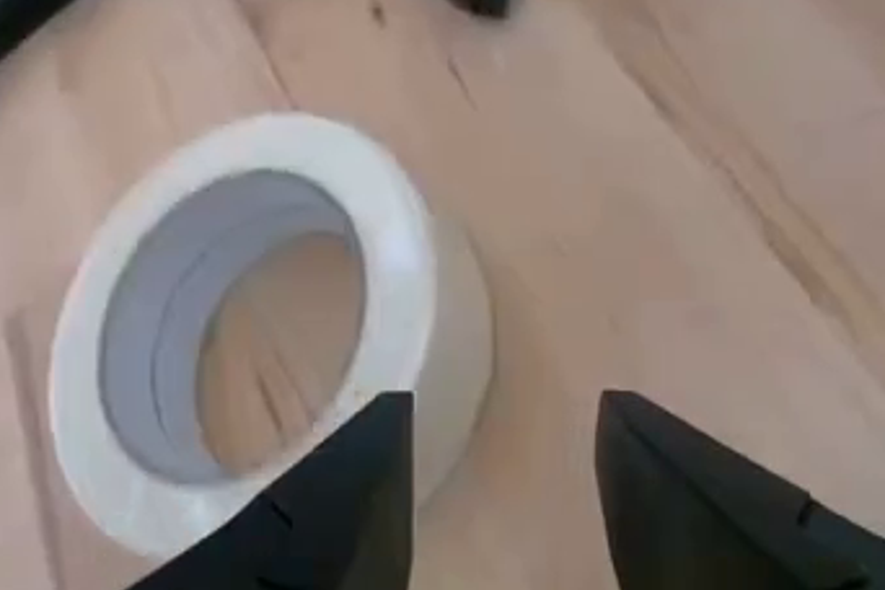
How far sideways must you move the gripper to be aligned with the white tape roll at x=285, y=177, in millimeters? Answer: left by 52 mm
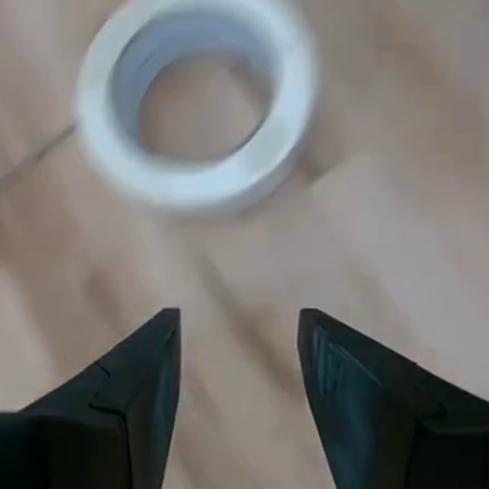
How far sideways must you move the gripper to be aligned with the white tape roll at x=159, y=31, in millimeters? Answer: left by 30 mm
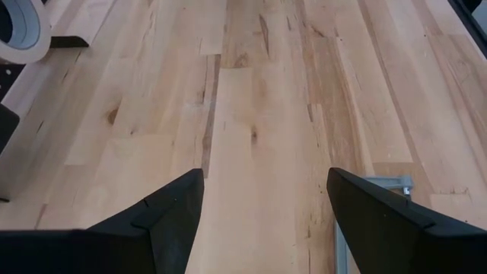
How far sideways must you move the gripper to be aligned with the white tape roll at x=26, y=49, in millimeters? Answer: left by 289 mm
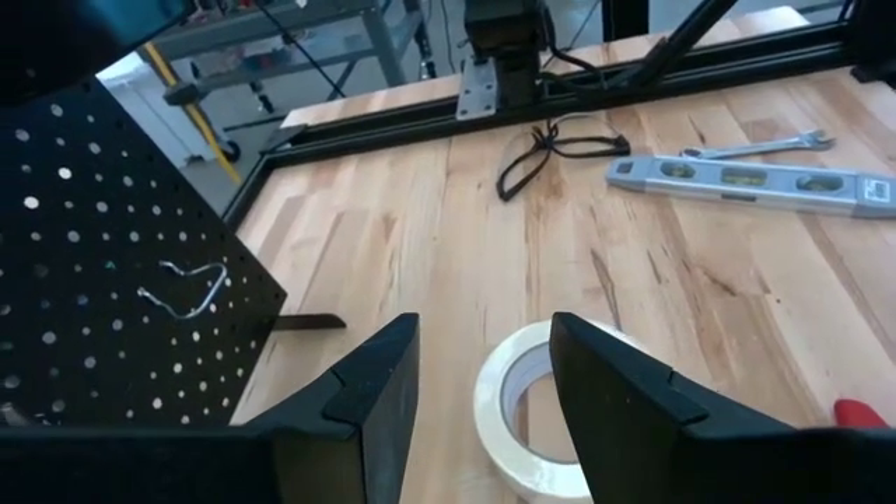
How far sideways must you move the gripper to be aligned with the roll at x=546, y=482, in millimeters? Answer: right by 40 mm
